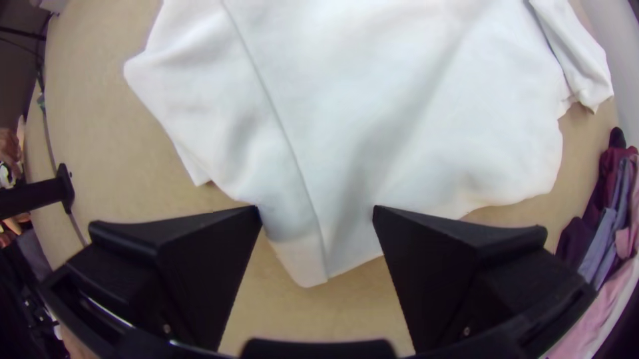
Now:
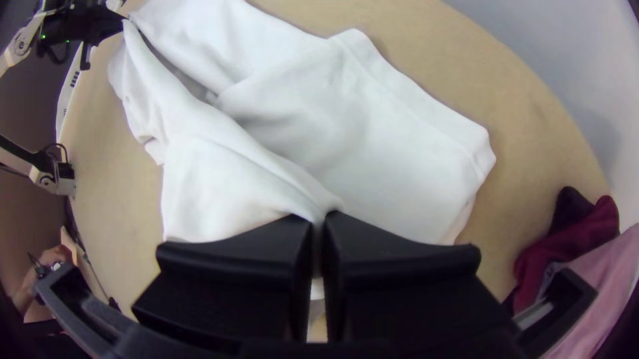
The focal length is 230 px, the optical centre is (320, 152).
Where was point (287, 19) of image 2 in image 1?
out of view
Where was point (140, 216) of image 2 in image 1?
out of view
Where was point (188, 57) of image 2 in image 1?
out of view
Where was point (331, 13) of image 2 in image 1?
out of view
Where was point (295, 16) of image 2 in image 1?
out of view
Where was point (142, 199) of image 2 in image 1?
out of view
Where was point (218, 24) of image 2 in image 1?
out of view
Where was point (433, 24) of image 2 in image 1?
out of view
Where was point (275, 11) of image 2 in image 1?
out of view
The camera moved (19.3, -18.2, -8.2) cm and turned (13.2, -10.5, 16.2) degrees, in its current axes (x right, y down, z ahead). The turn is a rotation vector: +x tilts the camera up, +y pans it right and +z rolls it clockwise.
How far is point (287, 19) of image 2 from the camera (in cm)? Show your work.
In image 1: out of view, so can't triangulate
Depth ≈ 21.2 cm
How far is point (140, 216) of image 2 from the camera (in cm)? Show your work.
In image 1: out of view, so can't triangulate
Depth ≈ 23.2 cm
